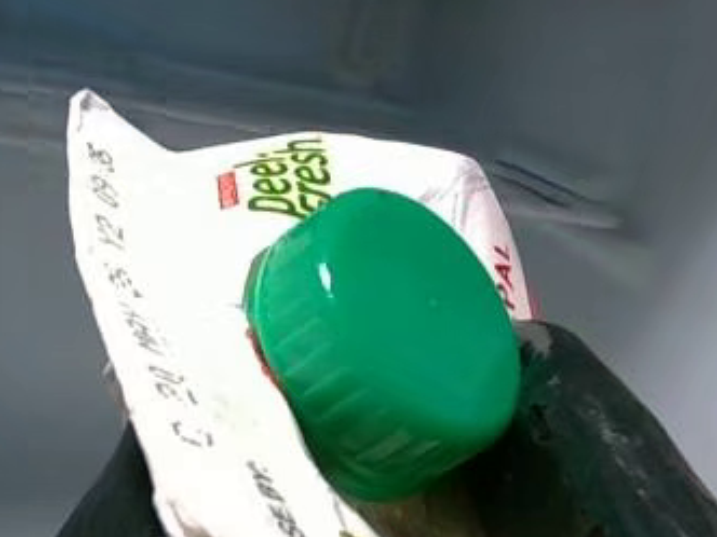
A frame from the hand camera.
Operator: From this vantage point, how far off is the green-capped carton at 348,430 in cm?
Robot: 7 centimetres
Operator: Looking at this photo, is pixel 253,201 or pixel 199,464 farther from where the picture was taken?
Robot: Pixel 253,201
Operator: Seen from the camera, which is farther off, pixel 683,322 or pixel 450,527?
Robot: Pixel 683,322
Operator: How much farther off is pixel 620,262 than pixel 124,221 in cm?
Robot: 28 centimetres
